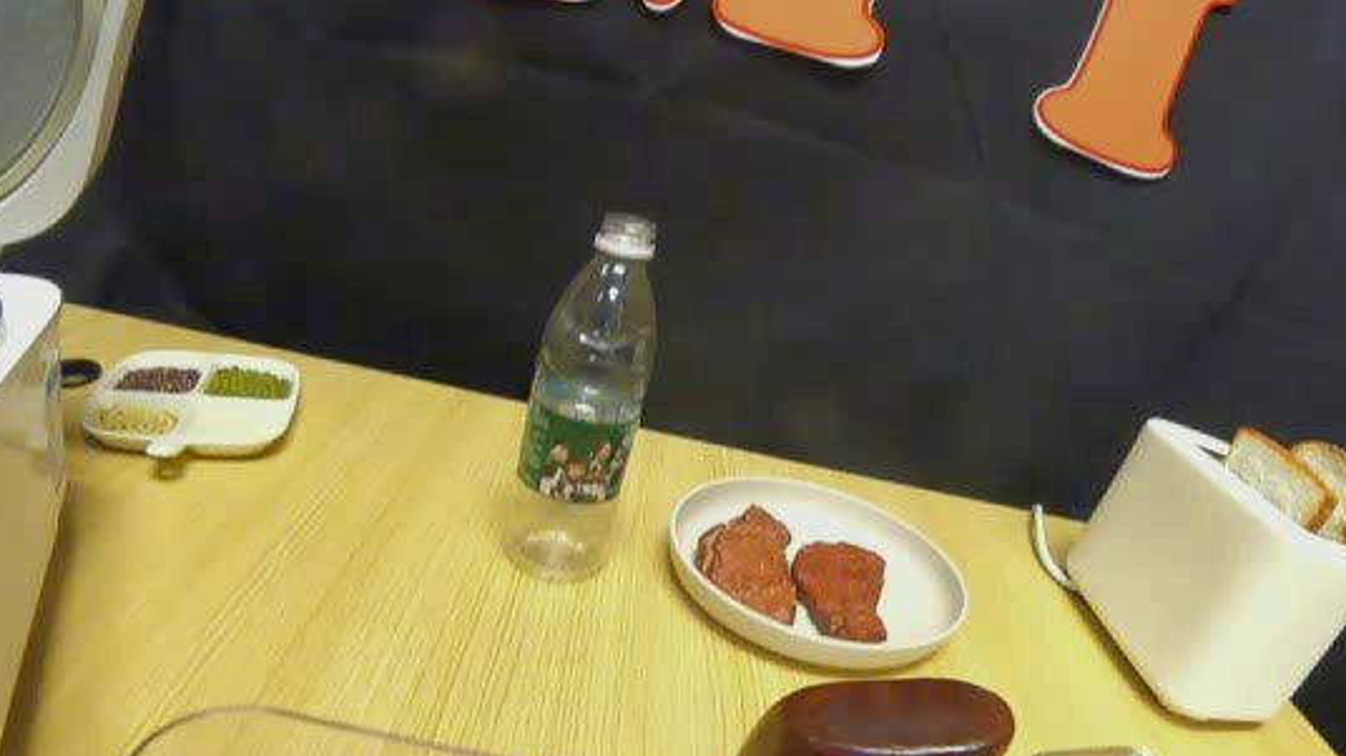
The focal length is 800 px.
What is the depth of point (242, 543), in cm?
40.0
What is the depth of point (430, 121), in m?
0.632
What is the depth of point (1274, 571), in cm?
40.9
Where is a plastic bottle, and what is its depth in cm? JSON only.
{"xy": [598, 350], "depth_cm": 40.8}
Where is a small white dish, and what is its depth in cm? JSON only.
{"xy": [819, 513], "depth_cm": 59.4}
